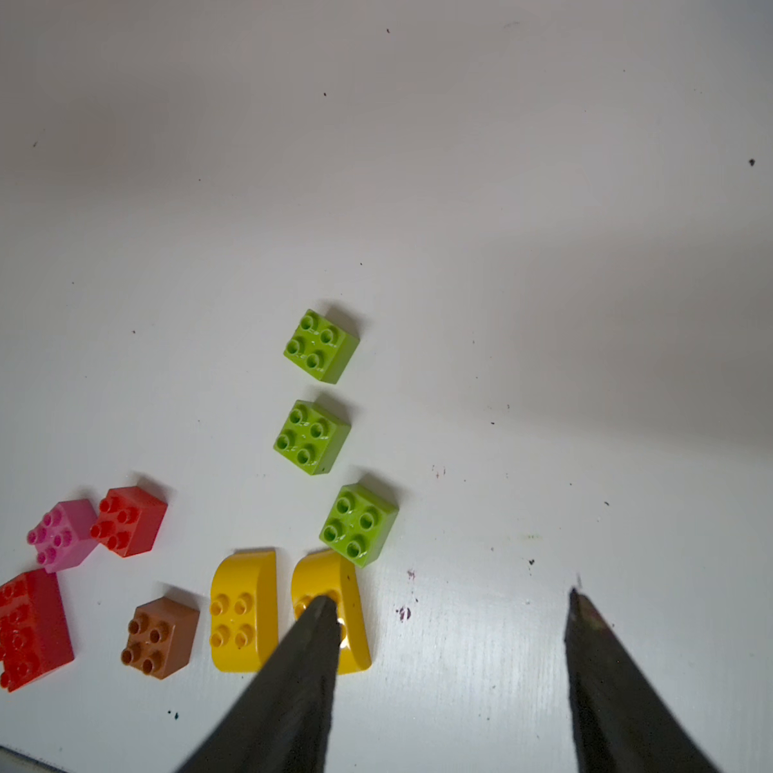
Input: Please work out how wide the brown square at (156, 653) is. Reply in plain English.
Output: Around 3.9 centimeters across.
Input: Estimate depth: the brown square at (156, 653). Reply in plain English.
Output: The brown square at (156, 653) sits about 26.1 centimeters away.
